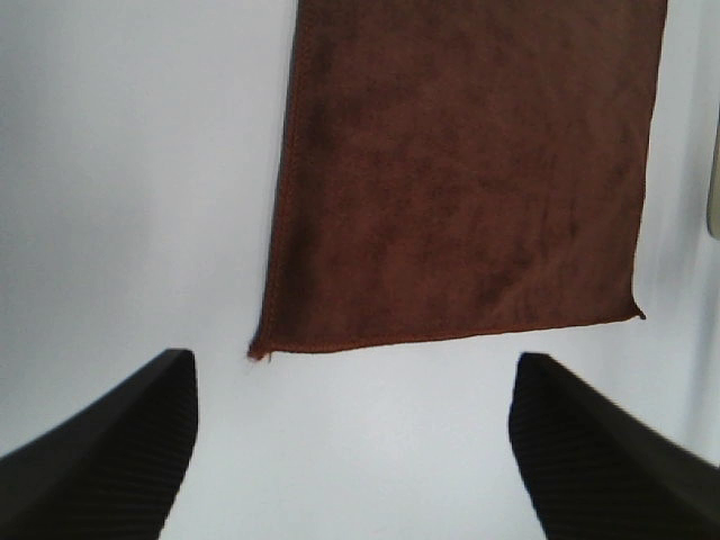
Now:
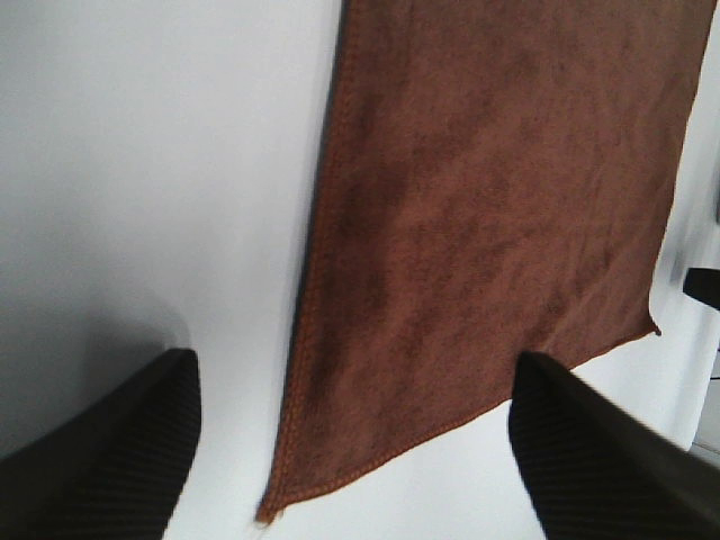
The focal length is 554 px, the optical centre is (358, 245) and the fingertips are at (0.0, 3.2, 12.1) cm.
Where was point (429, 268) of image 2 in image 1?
[388, 189]
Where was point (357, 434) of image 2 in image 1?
[332, 310]
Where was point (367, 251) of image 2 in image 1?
[332, 159]
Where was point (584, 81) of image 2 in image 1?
[524, 66]
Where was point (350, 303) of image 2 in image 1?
[320, 196]
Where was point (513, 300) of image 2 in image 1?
[475, 242]
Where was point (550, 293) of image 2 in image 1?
[514, 245]
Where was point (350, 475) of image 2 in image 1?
[328, 346]
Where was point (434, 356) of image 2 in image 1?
[399, 267]
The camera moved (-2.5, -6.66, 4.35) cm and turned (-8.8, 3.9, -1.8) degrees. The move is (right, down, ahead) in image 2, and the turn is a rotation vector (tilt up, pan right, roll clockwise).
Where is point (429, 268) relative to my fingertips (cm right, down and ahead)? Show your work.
In image 1: (388, 189)
Lens distortion: small
Without the rotation = (388, 189) rotated by (8.8, -3.9, 1.8) degrees = (354, 102)
Disparity in y = 102 − 268 = -166 px
Pixels from centre = 102 − 245 = -143 px
Depth = (focal length × move down − pixels from centre × move ahead) / disparity = (554 × (-6.66) − (-143) × 4.35) / (-166) = (-3689.64 − (-622.05)) / (-166) = -3067.59 / (-166) = 18.5 cm
Right of the camera = (x − centre x) × depth / focal length = (429 − 358) × 18.5 / 554 = 2.4 cm
Down from the camera = (y − centre y) × depth / focal length = (268 − 245) × 18.5 / 554 = 0.8 cm
Offset = (right, down, depth) − fingertips = (2.4, 0.8, 18.5) − (0.0, 3.2, 12.1) = (2.4, -2.4, 6.4) cm
Is that point where the fingertips would close? no
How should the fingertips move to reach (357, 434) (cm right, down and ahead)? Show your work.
In image 1: (332, 310)
Lens distortion: small
Without the rotation = (332, 310) rotated by (8.8, -3.9, 1.8) degrees = (294, 223)
Disparity in y = 223 − 434 = -211 px
Pixels from centre = 223 − 245 = -22 px
Depth = (focal length × move down − pixels from centre × move ahead) / disparity = (554 × (-6.66) − (-22) × 4.35) / (-211) = (-3689.64 − (-95.7)) / (-211) = -3593.94 / (-211) = 17.0 cm
Right of the camera = (x − centre x) × depth / focal length = (357 − 358) × 17.0 / 554 = 0.0 cm
Down from the camera = (y − centre y) × depth / focal length = (434 − 245) × 17.0 / 554 = 5.8 cm
Offset = (right, down, depth) − fingertips = (0.0, 5.8, 17.0) − (0.0, 3.2, 12.1) = (0.0, 2.6, 4.9) cm
Is that point where the fingertips would close? no
